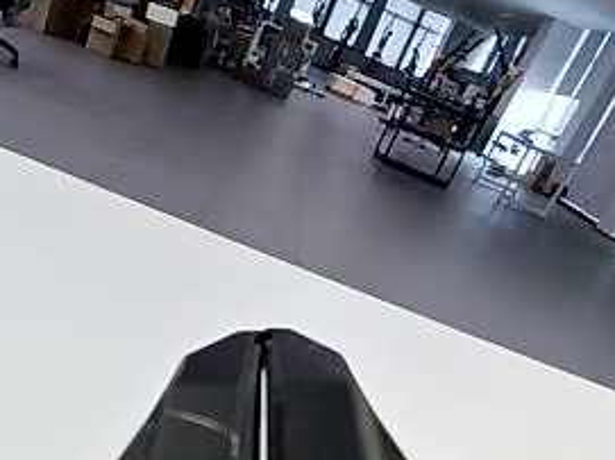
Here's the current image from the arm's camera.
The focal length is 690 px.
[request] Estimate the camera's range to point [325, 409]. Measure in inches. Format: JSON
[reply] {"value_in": 2.7}
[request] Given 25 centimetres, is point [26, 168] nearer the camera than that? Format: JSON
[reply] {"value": false}
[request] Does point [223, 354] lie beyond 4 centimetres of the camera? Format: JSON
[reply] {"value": true}
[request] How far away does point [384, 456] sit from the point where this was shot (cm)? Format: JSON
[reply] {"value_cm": 6.6}
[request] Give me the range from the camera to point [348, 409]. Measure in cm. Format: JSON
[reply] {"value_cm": 7.0}
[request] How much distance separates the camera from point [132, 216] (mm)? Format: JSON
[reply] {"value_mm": 433}
